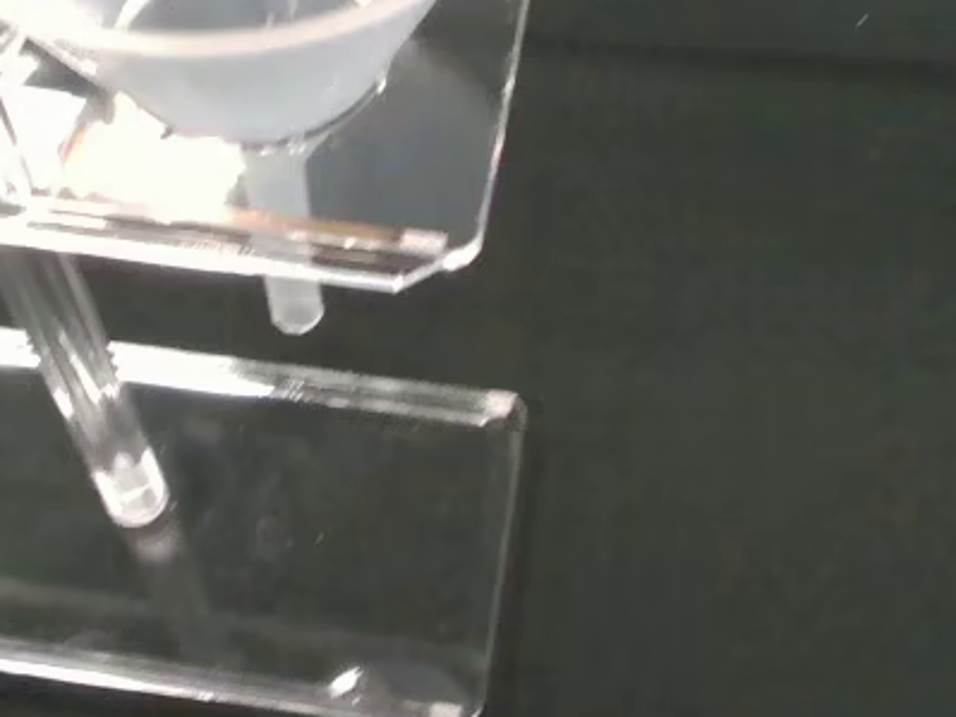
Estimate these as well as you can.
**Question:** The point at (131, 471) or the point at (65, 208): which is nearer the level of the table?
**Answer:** The point at (131, 471) is lower.

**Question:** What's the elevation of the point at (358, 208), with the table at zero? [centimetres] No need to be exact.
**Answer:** It's 18 cm up.

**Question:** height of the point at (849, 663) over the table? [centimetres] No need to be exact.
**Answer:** It's 0 cm up.

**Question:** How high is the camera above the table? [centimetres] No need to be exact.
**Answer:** The camera is at 35 cm.

